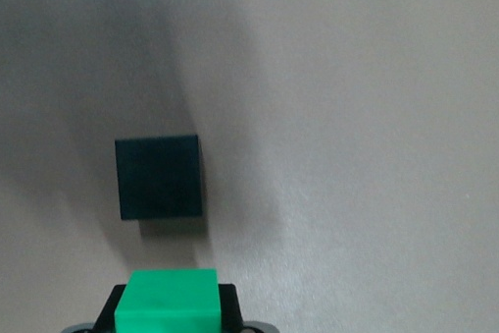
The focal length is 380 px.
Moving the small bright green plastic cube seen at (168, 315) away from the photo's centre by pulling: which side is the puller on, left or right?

left

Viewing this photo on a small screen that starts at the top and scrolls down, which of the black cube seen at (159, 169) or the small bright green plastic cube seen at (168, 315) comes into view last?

the small bright green plastic cube

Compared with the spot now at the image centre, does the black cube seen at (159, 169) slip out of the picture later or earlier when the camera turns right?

earlier

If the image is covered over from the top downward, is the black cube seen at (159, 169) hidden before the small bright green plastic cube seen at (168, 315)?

yes

